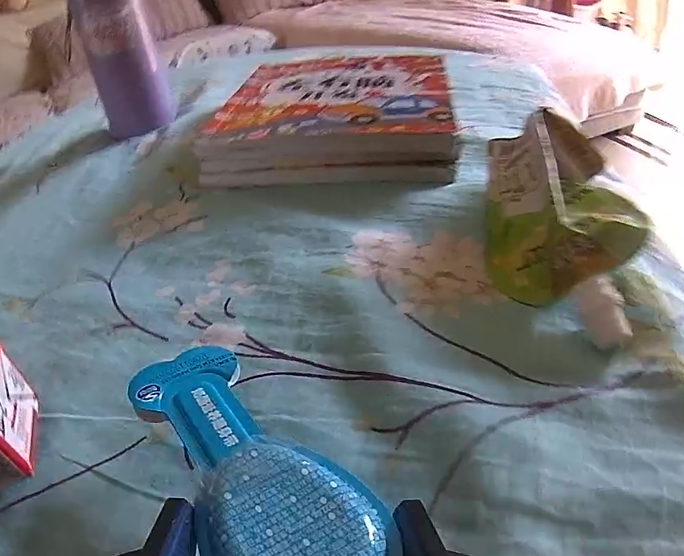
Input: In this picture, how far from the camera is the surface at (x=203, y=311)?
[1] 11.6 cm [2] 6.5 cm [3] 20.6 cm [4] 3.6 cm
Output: [3] 20.6 cm
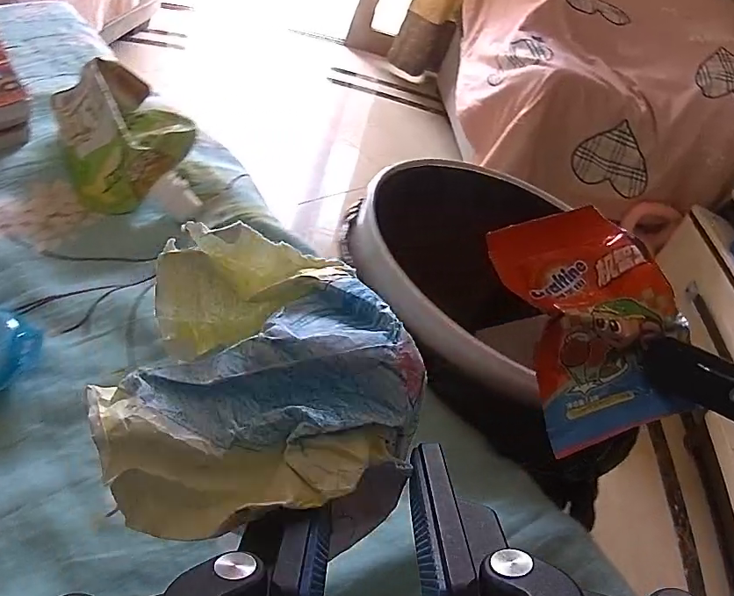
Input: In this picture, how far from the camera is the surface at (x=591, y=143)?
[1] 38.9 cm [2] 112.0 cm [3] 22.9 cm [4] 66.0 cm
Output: [2] 112.0 cm
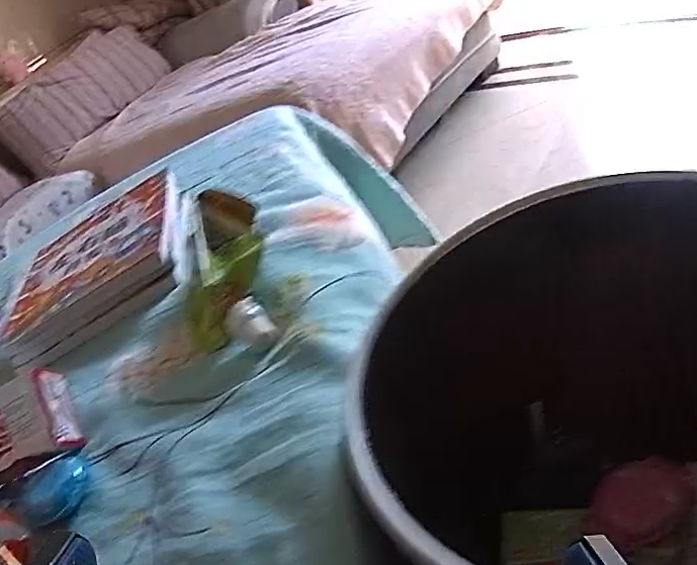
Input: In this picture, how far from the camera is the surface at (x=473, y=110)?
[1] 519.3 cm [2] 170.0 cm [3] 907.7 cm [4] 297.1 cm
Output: [2] 170.0 cm
